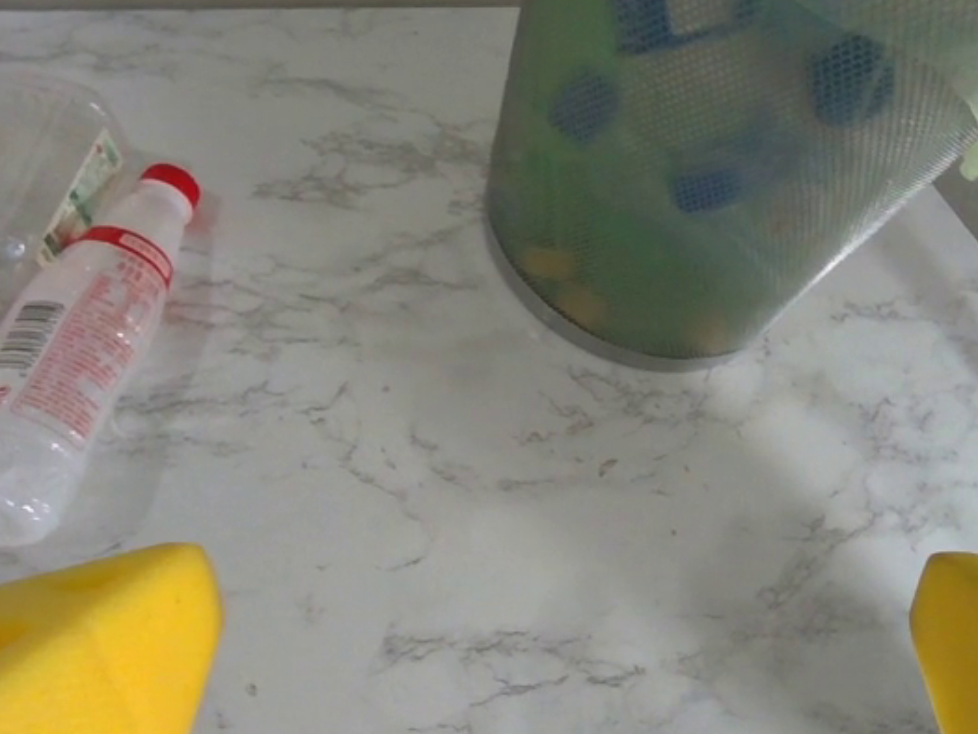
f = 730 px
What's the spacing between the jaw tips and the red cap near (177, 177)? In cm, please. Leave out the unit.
37.7
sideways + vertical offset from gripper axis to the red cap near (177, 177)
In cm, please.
left: 21.0 / down: 3.3
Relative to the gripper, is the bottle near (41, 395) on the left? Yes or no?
yes
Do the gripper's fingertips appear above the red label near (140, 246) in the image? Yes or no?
no
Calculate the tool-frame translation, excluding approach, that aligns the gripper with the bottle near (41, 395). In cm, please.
left: 20.7 / down: 7.9
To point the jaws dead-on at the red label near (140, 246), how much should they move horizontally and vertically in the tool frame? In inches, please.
left: 8.0 / down: 2.0
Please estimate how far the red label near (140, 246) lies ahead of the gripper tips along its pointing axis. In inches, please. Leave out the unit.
10.0
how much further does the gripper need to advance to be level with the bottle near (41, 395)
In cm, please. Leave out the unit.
16.8
